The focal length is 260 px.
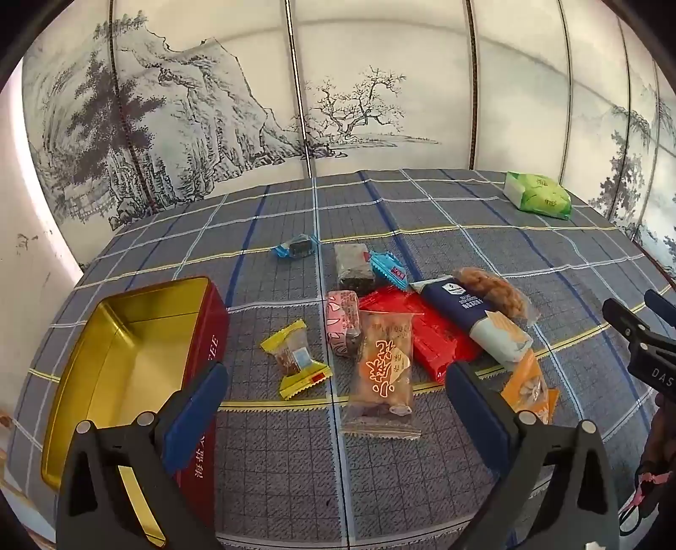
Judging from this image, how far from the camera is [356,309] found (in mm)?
204

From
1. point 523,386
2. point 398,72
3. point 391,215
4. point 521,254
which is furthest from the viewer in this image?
point 398,72

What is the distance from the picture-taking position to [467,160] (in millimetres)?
654

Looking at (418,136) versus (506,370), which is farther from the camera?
(418,136)

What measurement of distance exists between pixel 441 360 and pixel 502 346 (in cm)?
5.0

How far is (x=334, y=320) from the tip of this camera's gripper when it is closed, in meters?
0.070

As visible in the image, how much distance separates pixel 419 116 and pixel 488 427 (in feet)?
2.443

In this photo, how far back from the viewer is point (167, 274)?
1.074 feet

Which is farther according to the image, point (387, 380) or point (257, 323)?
point (257, 323)

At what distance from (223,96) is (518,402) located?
0.778 meters

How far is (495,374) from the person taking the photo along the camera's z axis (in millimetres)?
176

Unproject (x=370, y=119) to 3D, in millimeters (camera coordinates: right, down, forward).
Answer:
(90, -446, 582)

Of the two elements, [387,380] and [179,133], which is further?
[179,133]

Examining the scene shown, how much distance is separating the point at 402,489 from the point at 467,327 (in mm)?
132

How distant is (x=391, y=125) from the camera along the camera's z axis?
0.593m

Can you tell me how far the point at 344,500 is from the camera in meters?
0.124

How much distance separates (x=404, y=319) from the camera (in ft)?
0.628

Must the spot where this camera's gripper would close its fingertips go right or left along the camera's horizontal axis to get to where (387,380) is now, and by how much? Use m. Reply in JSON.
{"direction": "right", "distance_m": 0.035}

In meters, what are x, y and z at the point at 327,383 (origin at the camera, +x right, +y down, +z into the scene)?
(-0.007, 0.074, 0.193)

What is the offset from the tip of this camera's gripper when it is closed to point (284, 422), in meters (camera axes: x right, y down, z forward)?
(-0.037, 0.063, 0.039)

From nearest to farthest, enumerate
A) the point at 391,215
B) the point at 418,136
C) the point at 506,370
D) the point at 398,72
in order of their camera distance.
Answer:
the point at 506,370 → the point at 391,215 → the point at 398,72 → the point at 418,136

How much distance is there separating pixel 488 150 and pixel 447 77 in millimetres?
264

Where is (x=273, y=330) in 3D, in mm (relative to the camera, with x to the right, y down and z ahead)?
(-58, 39, 235)

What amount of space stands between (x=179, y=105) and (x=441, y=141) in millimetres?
730

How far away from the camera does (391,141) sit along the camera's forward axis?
2.045 ft

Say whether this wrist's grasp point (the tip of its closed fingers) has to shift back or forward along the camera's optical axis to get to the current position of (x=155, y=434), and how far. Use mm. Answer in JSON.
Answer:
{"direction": "back", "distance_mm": 76}

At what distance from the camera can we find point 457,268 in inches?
11.09
